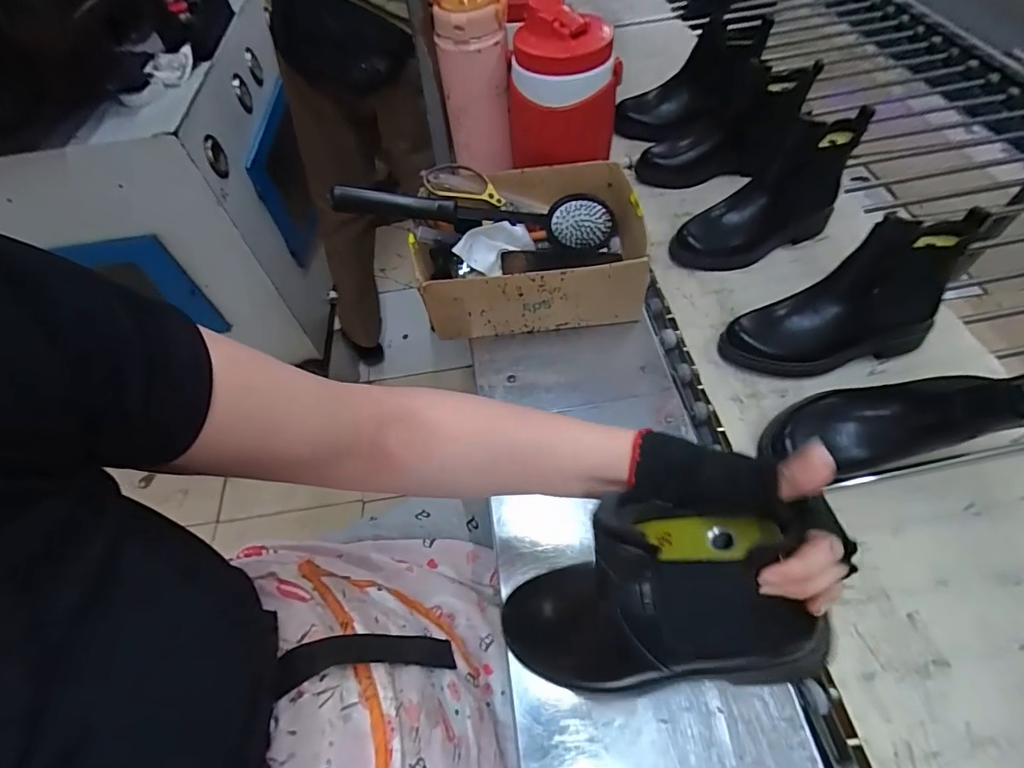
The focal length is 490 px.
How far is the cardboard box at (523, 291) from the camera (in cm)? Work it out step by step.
Opposite edges: (409, 250), (647, 250)
Physical span ≈ 31.3 cm
Span in the image = 647 - 409 = 238 px
Distance = focal length · physical span / span in the image = 490 · 31.3 / 238 = 64.4 cm
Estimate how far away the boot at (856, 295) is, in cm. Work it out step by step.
Opposite edges: (756, 373), (990, 212)
Physical span ≈ 32.5 cm
Span in the image = √((990 - 756)² + (373 - 212)²) = 284 px
Distance = focal length · physical span / span in the image = 490 · 32.5 / 284 = 56.1 cm
